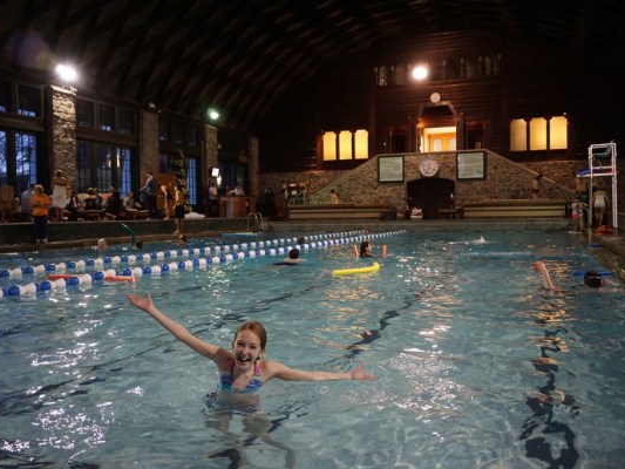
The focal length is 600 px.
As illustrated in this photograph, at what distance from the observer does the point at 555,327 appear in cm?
497

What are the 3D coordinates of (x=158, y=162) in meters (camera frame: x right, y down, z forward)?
(-6.36, -2.99, 25.08)

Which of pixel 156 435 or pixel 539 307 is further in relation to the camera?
pixel 539 307

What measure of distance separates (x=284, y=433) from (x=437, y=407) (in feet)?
2.77

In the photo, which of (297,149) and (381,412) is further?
(297,149)

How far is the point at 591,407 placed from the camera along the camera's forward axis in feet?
10.1

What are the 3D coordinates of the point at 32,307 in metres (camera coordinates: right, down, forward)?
(-2.96, 0.77, 6.40)

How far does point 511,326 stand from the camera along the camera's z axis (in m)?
5.07

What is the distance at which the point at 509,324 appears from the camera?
17.0 feet

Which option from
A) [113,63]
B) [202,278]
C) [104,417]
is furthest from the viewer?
[113,63]

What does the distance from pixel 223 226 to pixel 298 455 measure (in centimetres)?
1963

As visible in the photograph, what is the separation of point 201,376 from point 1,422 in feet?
3.82

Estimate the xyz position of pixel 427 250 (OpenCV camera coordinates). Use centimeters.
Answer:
(251, 35, 1321)

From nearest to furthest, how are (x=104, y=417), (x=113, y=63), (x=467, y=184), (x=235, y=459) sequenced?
(x=235, y=459)
(x=104, y=417)
(x=113, y=63)
(x=467, y=184)

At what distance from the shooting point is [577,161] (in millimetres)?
27076

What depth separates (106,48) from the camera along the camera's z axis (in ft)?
67.7

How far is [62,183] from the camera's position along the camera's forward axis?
1529 cm

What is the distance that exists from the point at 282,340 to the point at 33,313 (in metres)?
2.84

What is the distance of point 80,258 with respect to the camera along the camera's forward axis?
11.8m

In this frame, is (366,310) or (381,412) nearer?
(381,412)

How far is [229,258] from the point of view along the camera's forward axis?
11.4 meters

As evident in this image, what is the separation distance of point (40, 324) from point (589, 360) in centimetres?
459

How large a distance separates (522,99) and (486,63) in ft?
8.05
